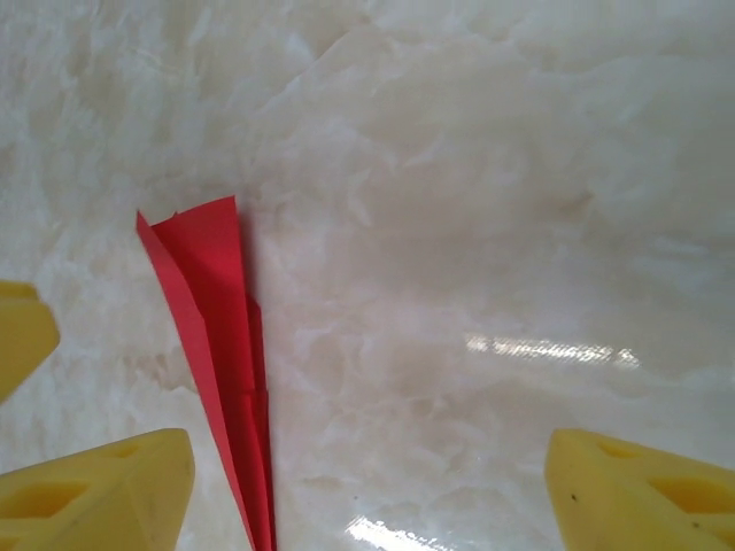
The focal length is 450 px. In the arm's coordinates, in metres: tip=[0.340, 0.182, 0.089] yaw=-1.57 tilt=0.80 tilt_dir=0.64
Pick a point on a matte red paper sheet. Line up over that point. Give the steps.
Matte red paper sheet: at (195, 247)
Spot straight below the gripper: (488, 408)
Error right in the picture: about -0.135 m
Error up in the picture: about 0.071 m
Picture right, in the arm's axes = (cos(yaw), sin(yaw)) = (cos(-1.57), sin(-1.57)) = (0.001, -1.000)
Picture up, in the arm's axes = (-sin(yaw), cos(yaw)) = (1.000, 0.001)
Move = error right * picture right + error up * picture up = -0.135 * (0.001, -1.000) + 0.071 * (1.000, 0.001) = (0.071, 0.135) m
New position = tip + move = (0.340, 0.182) + (0.071, 0.135) = (0.411, 0.317) m
Length of the move = sqrt(0.071^2 + 0.135^2) = 0.153 m
Lined up before the move (within 0.02 m)? 0.153 >= 0.02, so no
